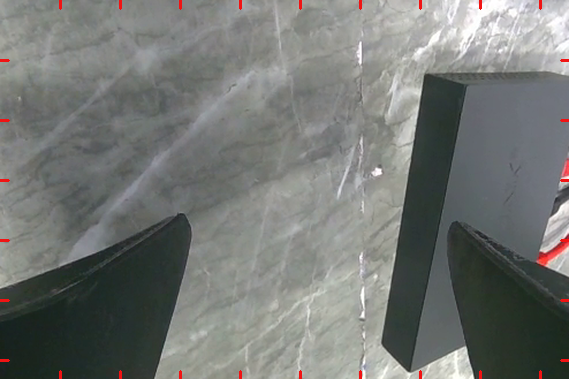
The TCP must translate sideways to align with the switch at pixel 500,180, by 0.09 meters right.
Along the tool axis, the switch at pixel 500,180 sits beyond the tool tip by 0.06 meters.
